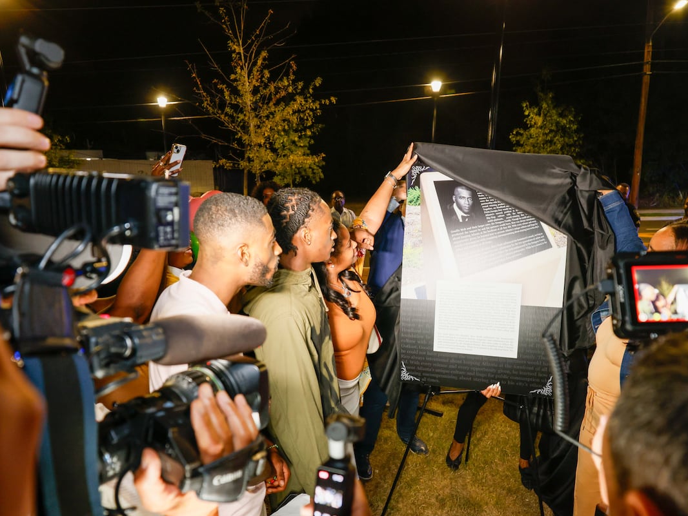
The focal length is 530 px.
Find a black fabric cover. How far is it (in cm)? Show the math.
Position in the image: (550, 206)
Endpoints: (440, 144), (603, 300)
Span in the image = √((603 − 440)² + (300 − 144)²) = 226 px
True span ≈ 86.6 cm
Distance = focal length × true span ÷ span in the image = 530 × 86.6 ÷ 226 = 203.1 cm
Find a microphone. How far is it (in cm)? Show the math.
Position in the image: (165, 342)
Endpoints: (82, 347), (266, 333)
Span in the image = √((266 − 82)² + (347 − 333)²) = 185 px
True span ≈ 30.8 cm
Distance = focal length × true span ÷ span in the image = 530 × 30.8 ÷ 185 = 88.2 cm
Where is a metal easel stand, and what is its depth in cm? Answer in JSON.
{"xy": [411, 440], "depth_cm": 228.0}
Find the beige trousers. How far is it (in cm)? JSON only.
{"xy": [586, 492], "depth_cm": 192.3}
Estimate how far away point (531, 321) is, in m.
2.081
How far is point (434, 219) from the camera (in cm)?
207.3
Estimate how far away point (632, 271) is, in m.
1.125
